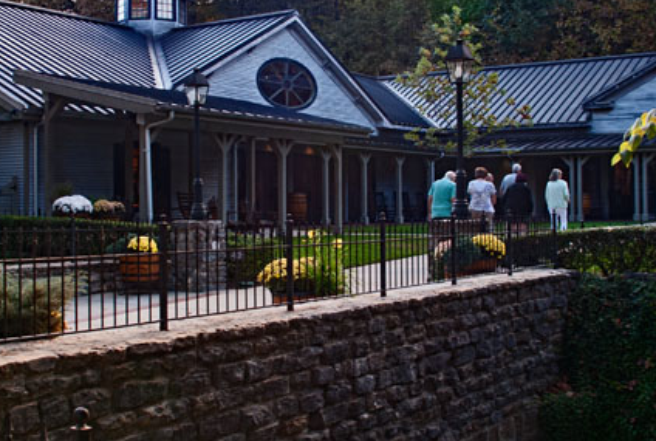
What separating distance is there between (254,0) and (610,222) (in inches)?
1184

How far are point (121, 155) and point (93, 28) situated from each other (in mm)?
7069

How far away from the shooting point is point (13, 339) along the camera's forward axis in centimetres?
706

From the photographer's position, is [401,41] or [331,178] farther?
[401,41]

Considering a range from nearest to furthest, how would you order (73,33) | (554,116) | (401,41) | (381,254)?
(381,254) → (73,33) → (554,116) → (401,41)

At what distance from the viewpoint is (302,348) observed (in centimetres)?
909

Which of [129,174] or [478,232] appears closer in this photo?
[478,232]

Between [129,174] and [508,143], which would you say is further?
[508,143]

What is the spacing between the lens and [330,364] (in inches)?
373

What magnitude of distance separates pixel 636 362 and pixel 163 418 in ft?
29.3

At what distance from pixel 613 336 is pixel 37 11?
1927 centimetres

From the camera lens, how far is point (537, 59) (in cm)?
4790

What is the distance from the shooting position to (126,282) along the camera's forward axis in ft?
37.0

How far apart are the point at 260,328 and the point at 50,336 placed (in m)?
1.93

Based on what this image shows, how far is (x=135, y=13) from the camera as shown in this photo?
98.0 feet

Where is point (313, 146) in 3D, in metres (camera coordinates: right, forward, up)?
(-0.47, 29.74, 2.33)

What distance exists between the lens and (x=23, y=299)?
24.1ft

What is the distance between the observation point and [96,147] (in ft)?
71.6

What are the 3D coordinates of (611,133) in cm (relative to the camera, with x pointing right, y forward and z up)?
(949, 3215, 292)

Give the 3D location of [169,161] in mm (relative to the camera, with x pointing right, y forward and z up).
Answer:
(-4002, 23769, 1482)

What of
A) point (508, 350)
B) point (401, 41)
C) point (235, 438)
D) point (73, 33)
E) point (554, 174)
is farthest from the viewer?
point (401, 41)

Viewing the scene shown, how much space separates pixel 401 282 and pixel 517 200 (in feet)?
24.3

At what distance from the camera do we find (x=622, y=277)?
14.9 meters
